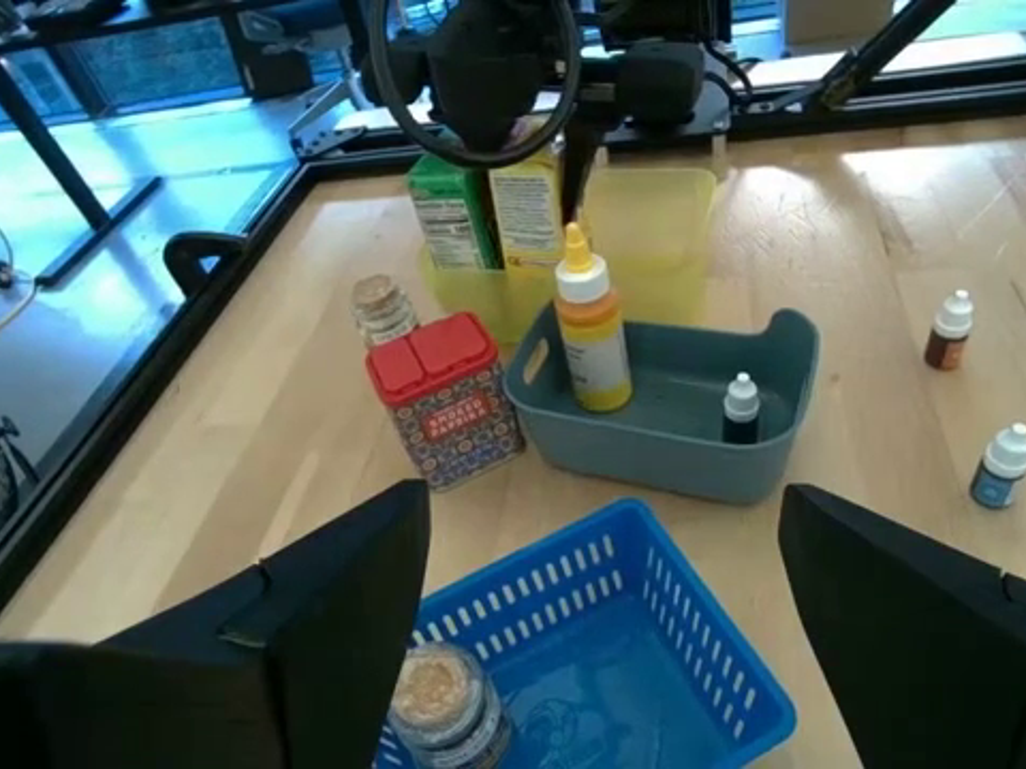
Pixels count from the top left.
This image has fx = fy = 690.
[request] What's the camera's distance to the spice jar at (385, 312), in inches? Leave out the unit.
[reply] 18.0
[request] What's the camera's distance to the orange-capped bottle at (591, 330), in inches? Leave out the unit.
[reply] 14.8
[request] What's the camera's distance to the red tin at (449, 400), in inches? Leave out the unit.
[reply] 14.2
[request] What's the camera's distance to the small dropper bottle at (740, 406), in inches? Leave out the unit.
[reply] 14.1
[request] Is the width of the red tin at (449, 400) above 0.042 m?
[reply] yes
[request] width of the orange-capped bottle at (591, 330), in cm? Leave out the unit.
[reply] 3.5
